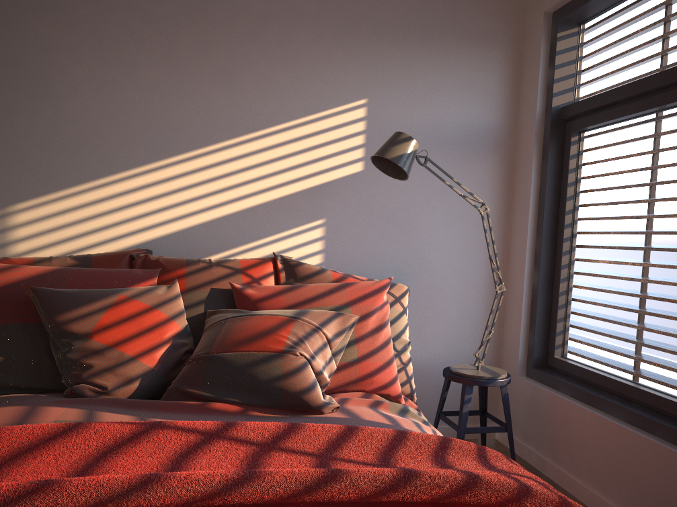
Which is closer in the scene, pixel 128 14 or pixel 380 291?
pixel 380 291

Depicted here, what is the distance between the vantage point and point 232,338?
2181 millimetres

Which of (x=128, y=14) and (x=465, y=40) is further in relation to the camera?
(x=465, y=40)

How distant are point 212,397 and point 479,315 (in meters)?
1.84

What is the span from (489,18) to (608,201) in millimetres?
1228

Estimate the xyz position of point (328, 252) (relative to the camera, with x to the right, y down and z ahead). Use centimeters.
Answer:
(-5, -1, 319)

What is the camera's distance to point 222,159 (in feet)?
10.0

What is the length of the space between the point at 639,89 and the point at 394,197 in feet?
4.10

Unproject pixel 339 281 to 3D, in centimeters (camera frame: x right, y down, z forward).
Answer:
(0, 14, 288)

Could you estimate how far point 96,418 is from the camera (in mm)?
1759

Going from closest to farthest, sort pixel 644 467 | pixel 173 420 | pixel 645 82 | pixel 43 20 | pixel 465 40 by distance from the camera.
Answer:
pixel 173 420 → pixel 644 467 → pixel 645 82 → pixel 43 20 → pixel 465 40

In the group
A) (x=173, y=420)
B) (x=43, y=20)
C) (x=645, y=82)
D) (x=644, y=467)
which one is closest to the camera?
(x=173, y=420)

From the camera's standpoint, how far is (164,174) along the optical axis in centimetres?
301

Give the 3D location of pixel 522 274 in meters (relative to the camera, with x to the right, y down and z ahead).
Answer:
(1.00, 0.11, 3.24)

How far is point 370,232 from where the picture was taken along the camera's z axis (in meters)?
3.23

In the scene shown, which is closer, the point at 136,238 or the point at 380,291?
the point at 380,291

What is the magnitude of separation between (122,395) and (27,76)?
170cm

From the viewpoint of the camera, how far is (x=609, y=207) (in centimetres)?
283

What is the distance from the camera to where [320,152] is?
3.16 meters

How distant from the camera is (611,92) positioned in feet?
9.10

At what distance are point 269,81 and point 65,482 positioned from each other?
7.88 ft

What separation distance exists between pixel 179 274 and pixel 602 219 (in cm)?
202

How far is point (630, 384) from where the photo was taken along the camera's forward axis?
2.56 metres
